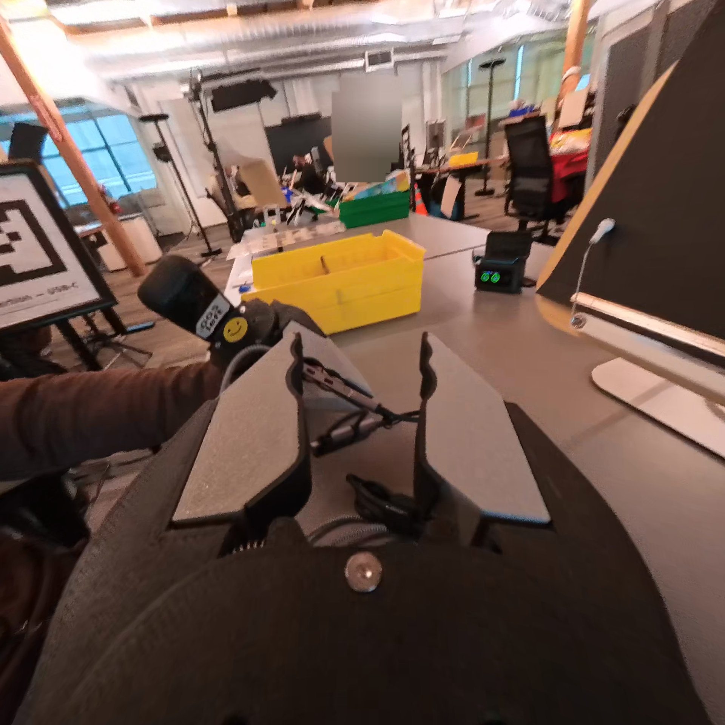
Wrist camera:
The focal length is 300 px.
[request] So which is further, the brown sleeve at column 98, row 412 or the yellow bin at column 337, row 290? Tell me briefly.
[reply] I'd go with the yellow bin.
[request] Of the hub at column 345, row 384 and the green bin at column 372, row 210, which sits deeper in the scene? Tell me briefly.
[reply] The green bin is further.
[request] Tell me how far into the scene pixel column 534, row 170 sits, measured from the camera. Measure in centimetres. Tell me briefly.
[reply] Maybe 222.6 cm.
[request] Ranking pixel column 377, row 196 and pixel column 181, row 55 by distance from the camera, which comes out farther? Tell me briefly.
[reply] Pixel column 181, row 55.
[request] how far the green bin at column 372, row 210 from pixel column 513, row 337
Measure in centimetres. Tell me briefly.
[reply] That's roughly 99.5 cm.
[request] The brown sleeve at column 98, row 412 from the hub at column 345, row 384, distance in centimetres? Tell me briefly.
[reply] About 31.2 cm apart.
[request] Is pixel column 513, row 337 at less than 70 cm from the camera? True or false?
[reply] True
[request] Tell me the distance from the viewpoint to pixel column 53, row 5. Measure in centimetres. Tell me briefly.
[reply] 287.3 cm, roughly.
